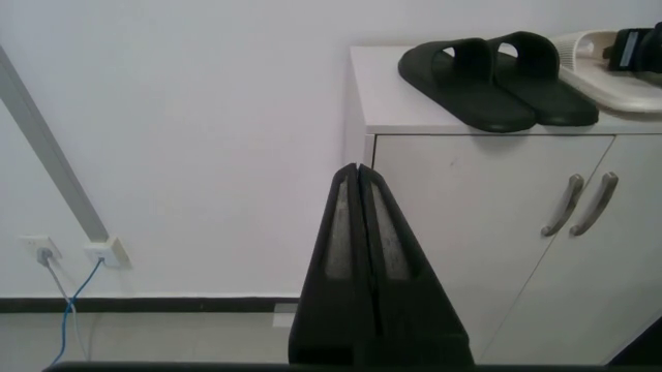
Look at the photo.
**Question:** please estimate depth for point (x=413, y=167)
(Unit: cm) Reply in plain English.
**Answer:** Looking through the camera, point (x=413, y=167) is about 30.6 centimeters away.

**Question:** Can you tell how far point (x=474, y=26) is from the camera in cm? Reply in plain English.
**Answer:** Point (x=474, y=26) has a depth from the camera of 48.2 centimeters.

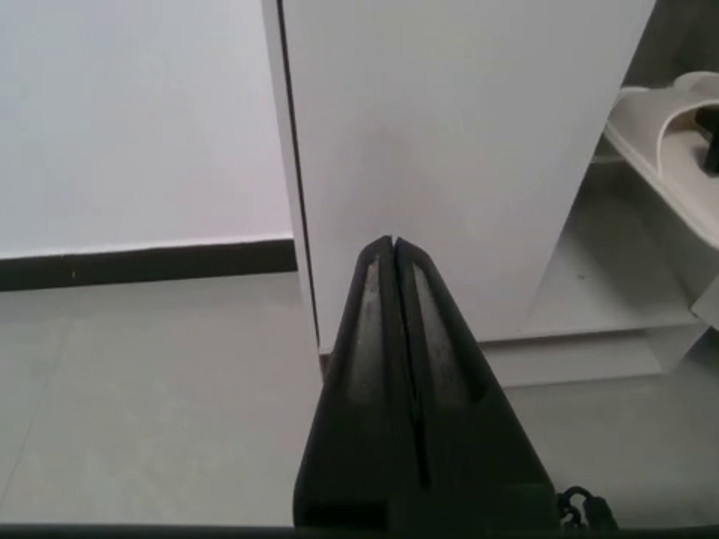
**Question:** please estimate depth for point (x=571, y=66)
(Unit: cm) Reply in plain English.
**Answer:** Looking through the camera, point (x=571, y=66) is about 30.0 centimeters away.

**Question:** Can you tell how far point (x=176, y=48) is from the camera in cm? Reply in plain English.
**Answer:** Point (x=176, y=48) has a depth from the camera of 49.2 centimeters.

